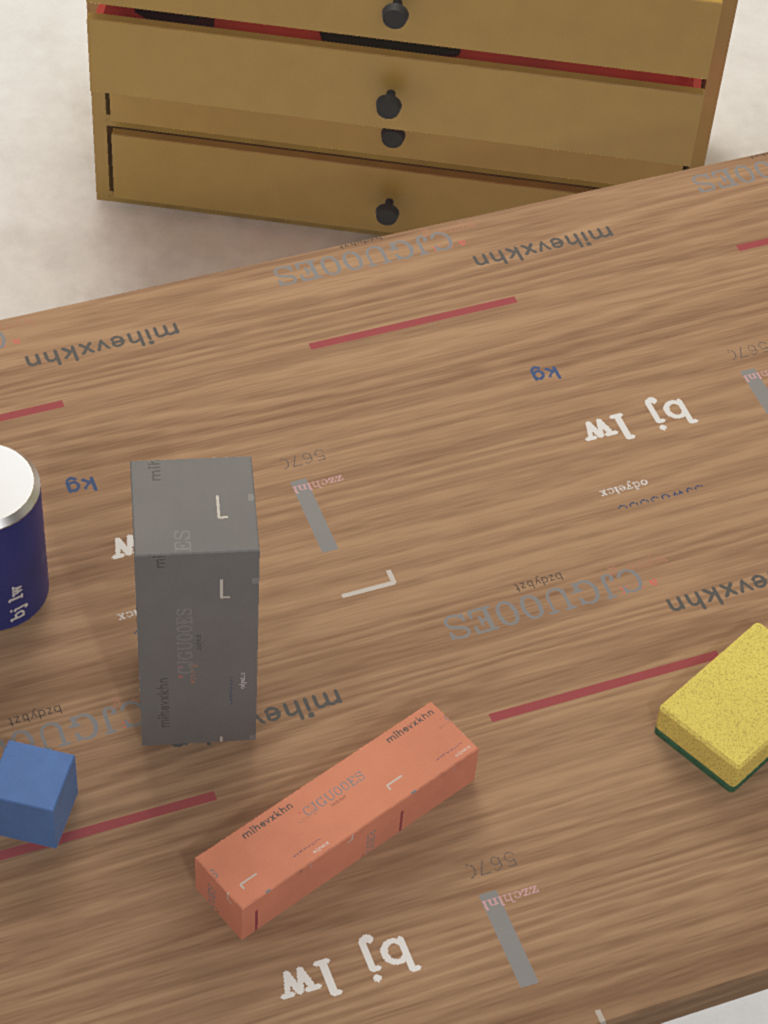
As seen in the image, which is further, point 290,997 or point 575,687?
point 575,687

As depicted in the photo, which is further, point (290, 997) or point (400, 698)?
point (400, 698)

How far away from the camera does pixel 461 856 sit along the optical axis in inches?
57.41

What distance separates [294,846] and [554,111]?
125.6cm

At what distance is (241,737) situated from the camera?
4.927ft

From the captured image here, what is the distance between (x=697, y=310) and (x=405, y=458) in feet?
0.893

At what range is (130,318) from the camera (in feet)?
5.716

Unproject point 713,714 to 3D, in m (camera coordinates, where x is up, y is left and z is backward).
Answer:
(-0.128, -0.209, -1.502)

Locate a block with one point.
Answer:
(36, 793)

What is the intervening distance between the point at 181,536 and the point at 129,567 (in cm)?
23.4

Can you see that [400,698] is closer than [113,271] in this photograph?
Yes

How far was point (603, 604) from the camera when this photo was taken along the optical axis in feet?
5.224

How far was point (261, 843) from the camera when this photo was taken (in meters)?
1.414

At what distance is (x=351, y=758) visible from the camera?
57.37 inches

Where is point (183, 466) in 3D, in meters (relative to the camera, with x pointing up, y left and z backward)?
(0.027, 0.118, -1.399)

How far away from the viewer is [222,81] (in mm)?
2509

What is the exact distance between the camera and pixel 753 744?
1.489 m

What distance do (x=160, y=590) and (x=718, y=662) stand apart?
38.0cm

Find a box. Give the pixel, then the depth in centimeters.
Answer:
(335, 820), 142.8 centimeters
